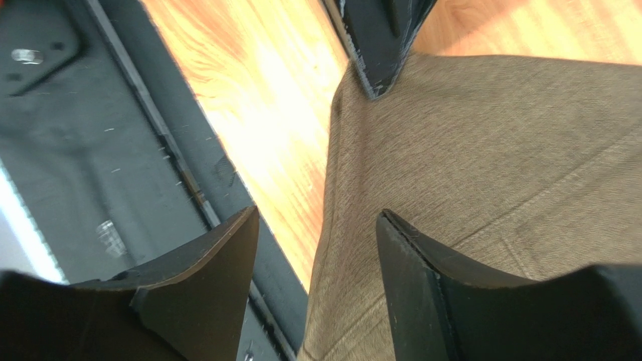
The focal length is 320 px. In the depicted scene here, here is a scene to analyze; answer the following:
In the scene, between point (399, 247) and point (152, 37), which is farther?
point (152, 37)

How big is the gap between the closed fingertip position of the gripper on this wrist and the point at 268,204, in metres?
0.078

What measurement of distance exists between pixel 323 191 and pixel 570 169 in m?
0.152

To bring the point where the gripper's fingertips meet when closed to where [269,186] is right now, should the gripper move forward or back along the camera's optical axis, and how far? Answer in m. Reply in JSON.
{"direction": "forward", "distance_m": 0.071}

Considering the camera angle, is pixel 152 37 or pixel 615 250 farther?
pixel 152 37

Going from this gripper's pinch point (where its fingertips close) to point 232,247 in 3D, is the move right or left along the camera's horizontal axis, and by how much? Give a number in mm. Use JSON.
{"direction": "left", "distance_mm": 27}

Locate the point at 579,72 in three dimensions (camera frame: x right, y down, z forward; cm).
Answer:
(15.7, -6.4, 19.2)

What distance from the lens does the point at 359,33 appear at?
15.0 centimetres

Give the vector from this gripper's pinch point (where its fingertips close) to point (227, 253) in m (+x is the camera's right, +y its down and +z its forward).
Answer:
(-0.027, 0.006, -0.048)

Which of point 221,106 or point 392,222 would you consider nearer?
point 392,222

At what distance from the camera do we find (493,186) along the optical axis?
0.200 m

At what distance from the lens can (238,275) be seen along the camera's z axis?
11.4 cm

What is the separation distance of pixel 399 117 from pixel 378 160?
3.0cm

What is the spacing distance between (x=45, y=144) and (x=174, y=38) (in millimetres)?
124

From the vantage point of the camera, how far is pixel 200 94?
223mm

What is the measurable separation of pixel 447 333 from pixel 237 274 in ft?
0.238

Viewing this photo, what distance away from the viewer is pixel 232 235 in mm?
109

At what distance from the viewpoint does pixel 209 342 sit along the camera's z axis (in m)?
0.086

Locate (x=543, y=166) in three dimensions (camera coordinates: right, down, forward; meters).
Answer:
(0.139, -0.008, 0.196)

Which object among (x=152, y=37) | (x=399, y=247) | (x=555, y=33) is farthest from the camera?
(x=152, y=37)

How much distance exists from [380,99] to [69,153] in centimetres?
22.5

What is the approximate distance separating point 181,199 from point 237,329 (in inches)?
5.42

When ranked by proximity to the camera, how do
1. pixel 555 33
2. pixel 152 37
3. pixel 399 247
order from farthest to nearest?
pixel 152 37 → pixel 555 33 → pixel 399 247

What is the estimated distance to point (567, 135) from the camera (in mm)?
194

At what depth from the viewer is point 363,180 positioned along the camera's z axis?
0.685ft

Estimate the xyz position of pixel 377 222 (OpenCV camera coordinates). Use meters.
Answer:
(0.027, 0.019, 0.145)

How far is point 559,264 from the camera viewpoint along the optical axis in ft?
0.646
